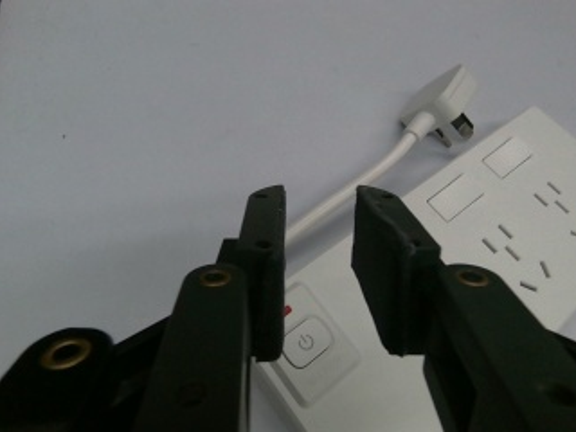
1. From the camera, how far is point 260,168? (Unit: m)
Depth: 0.214 m.
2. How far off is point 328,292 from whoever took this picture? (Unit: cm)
Around 15.9 cm.
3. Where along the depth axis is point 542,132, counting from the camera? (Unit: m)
0.218 m, roughly.
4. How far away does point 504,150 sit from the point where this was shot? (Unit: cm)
Somewhere near 20.7 cm.
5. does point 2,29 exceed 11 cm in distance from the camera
Yes.
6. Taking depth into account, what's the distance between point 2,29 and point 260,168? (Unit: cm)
18.0 cm or so.
